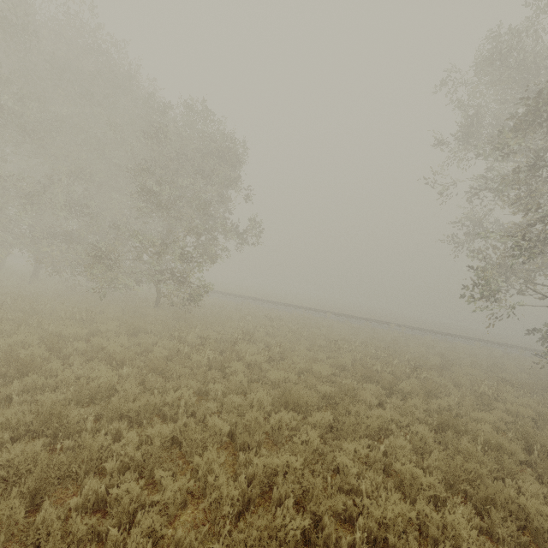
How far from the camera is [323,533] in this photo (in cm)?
362

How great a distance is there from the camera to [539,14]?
11117 mm

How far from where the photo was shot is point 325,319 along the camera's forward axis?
25547mm

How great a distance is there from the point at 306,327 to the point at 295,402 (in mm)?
13232

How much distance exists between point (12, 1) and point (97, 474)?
22531 millimetres

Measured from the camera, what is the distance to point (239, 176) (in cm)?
1549

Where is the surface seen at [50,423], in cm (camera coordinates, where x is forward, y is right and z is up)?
(464, -380, -253)

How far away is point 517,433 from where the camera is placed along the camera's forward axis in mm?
7340

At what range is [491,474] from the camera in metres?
5.53

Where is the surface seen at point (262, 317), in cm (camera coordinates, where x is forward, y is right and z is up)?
(1997, -84, -315)

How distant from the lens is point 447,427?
7301 millimetres

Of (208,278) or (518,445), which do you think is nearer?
(518,445)

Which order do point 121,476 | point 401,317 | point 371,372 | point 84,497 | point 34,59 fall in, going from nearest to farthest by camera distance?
1. point 84,497
2. point 121,476
3. point 371,372
4. point 34,59
5. point 401,317

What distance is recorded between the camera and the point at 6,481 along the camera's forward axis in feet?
12.7

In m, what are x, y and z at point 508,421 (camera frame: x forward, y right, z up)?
(8.60, 7.35, -4.64)

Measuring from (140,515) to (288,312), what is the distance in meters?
22.9

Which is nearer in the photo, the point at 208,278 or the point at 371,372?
the point at 371,372

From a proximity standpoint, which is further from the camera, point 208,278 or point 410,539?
point 208,278

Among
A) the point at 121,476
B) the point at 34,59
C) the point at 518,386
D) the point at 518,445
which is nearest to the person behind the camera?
the point at 121,476

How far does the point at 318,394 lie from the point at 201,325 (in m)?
8.15

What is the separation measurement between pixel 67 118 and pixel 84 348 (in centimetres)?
1448

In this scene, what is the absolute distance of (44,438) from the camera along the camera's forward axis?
4.14 meters

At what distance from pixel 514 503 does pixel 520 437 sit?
10.6 ft
